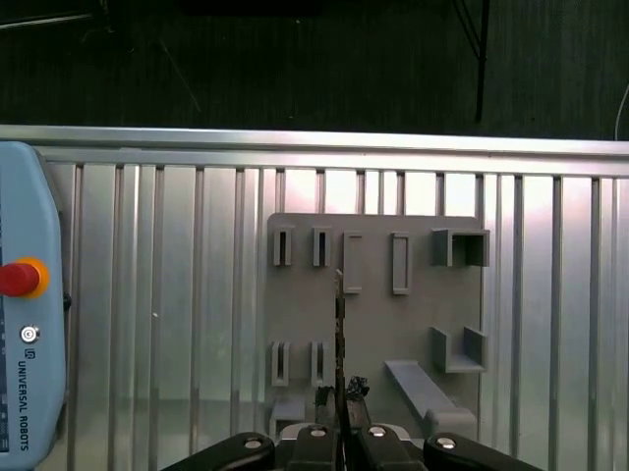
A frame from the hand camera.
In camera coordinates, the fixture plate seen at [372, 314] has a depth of 373 mm.
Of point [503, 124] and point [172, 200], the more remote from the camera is point [503, 124].
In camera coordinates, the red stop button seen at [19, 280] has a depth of 321 mm.
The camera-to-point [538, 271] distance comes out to 384 mm.
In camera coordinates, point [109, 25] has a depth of 1159 mm.
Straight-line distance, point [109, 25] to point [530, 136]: 1328 mm.
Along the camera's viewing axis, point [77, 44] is 1159 mm out.
